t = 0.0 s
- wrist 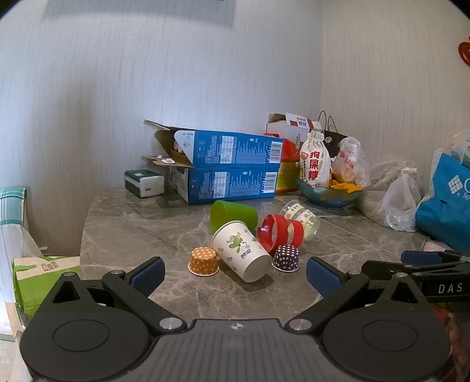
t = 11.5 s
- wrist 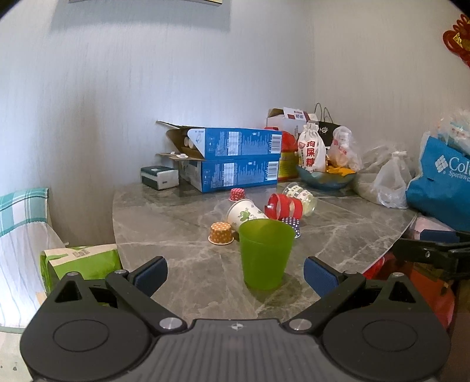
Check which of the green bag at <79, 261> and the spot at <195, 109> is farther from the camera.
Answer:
The spot at <195, 109>.
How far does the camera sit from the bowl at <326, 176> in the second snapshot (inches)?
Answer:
Approximately 27.9 inches.
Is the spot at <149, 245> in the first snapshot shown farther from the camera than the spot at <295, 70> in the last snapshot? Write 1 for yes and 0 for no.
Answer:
0
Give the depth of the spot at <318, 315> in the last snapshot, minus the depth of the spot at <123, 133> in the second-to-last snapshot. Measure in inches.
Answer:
-23.4 inches.
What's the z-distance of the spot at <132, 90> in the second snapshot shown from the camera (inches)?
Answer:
Approximately 26.5 inches.
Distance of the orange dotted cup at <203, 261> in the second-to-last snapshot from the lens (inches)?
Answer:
Approximately 12.4 inches.
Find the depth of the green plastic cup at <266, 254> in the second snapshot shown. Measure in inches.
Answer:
Approximately 10.3 inches.
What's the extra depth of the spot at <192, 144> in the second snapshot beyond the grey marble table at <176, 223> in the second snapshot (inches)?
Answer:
Approximately 9.4 inches.
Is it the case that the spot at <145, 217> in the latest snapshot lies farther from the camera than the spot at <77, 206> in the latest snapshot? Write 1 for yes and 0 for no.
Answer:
0
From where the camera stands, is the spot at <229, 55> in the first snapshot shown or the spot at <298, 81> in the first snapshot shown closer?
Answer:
The spot at <229, 55> in the first snapshot shown.
